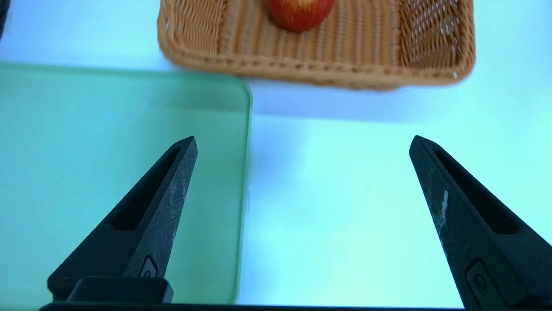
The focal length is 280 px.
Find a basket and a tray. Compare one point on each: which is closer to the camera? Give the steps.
Basket: pixel (319, 71), depth: about 25.7 cm
Tray: pixel (107, 129), depth: about 31.9 cm
Comparison: 25.7 < 31.9
Closer: basket
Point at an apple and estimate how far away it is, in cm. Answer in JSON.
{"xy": [302, 13], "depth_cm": 30.2}
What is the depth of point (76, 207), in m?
0.299
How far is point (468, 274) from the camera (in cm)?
7.9
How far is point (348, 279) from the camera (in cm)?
29.3
